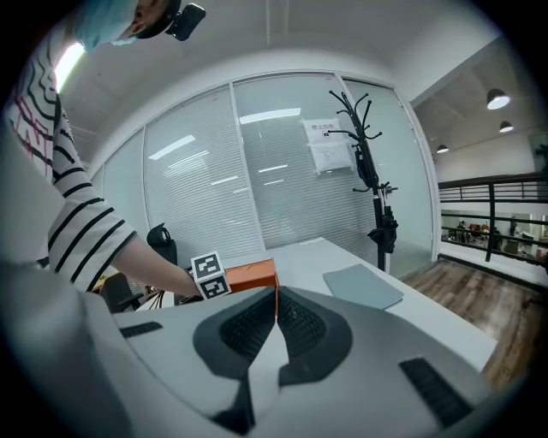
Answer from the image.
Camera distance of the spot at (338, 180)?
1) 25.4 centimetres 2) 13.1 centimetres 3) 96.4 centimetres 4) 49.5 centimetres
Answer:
3) 96.4 centimetres
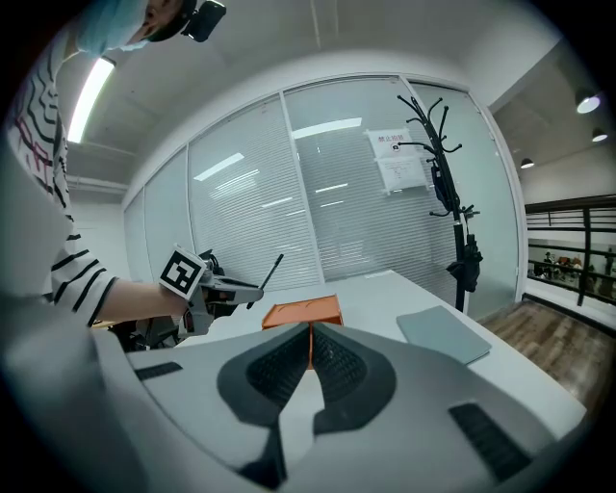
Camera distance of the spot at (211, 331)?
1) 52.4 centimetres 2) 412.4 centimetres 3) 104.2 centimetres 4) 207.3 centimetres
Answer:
1) 52.4 centimetres
